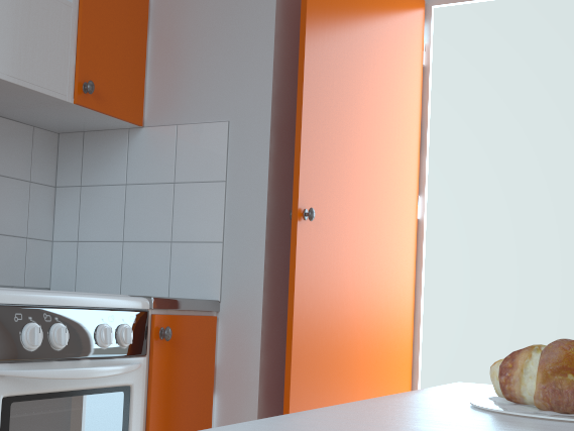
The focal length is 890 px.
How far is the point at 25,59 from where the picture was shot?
2.41 meters

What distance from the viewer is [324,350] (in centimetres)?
273

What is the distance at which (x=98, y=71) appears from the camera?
8.77ft

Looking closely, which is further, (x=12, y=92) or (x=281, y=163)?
(x=281, y=163)

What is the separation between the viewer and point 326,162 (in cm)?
275

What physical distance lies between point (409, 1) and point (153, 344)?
1663mm

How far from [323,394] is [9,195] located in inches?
46.3

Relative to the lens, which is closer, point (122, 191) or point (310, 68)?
point (310, 68)

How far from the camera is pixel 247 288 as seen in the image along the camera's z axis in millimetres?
2661

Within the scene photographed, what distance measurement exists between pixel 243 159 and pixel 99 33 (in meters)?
0.57

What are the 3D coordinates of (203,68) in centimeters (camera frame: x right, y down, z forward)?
(-26, -46, 282)

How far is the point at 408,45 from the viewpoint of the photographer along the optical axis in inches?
130

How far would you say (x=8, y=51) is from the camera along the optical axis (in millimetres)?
2347

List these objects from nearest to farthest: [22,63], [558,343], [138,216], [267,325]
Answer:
1. [558,343]
2. [22,63]
3. [267,325]
4. [138,216]

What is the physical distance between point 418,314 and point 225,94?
1152 millimetres

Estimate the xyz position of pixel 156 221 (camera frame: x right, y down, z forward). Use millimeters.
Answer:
(-414, 19, 2824)

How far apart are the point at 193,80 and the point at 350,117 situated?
1.69 feet

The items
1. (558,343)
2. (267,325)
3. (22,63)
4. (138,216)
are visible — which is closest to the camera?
(558,343)

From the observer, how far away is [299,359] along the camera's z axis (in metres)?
2.59

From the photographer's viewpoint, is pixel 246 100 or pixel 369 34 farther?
pixel 369 34

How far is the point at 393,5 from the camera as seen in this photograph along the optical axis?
126 inches

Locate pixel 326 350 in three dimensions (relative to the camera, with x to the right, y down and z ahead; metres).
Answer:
(0.12, 0.41, 2.74)

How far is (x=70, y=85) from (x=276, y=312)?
910mm
